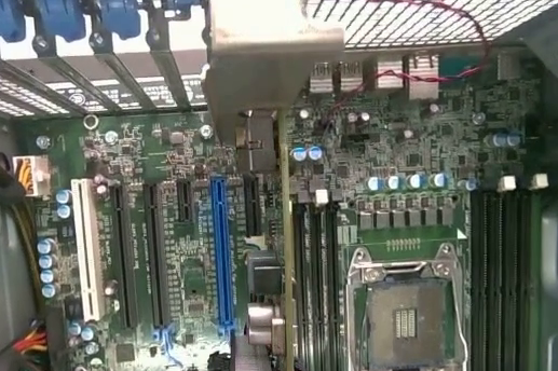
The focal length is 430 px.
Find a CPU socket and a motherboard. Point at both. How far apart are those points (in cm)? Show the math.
CPU socket: at (405, 321), depth ~ 27.5 cm
Motherboard: at (180, 190), depth ~ 25.5 cm
Difference in the image plane ~ 16.5 cm
Depth difference = 27.5 - 25.5 = 2.0 cm
Distance = sqrt(difference in the image plane**2 + depth difference**2) = sqrt(16.5**2 + 2.0**2) = 16.6 cm
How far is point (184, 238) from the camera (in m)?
0.27
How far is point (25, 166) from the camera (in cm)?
23.6
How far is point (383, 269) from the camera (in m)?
0.27
